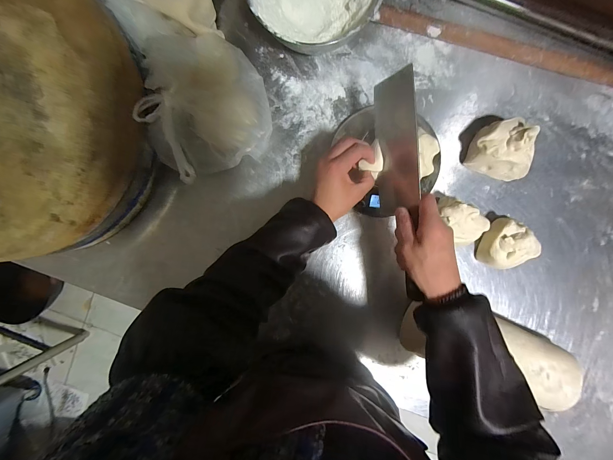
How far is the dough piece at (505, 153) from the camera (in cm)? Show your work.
Opposite edges: (516, 117), (493, 178)
Physical span ~ 10.9 cm
Span in pixels = sqrt((516 - 493)**2 + (178 - 117)**2) = 65 px
Focal length ~ 270 px
Distance = focal length * physical span / span in pixels = 270 * 10.9 / 65 = 45.3 cm
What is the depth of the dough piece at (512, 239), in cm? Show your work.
Opposite edges: (474, 245), (541, 245)
Physical span ~ 11.6 cm
Span in pixels = 541 - 474 = 67 px
Distance = focal length * physical span / span in pixels = 270 * 11.6 / 67 = 46.7 cm
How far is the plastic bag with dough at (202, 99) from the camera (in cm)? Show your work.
Opposite edges: (189, 35), (189, 183)
Physical span ~ 24.3 cm
Span in pixels = 183 - 35 = 148 px
Distance = focal length * physical span / span in pixels = 270 * 24.3 / 148 = 44.3 cm
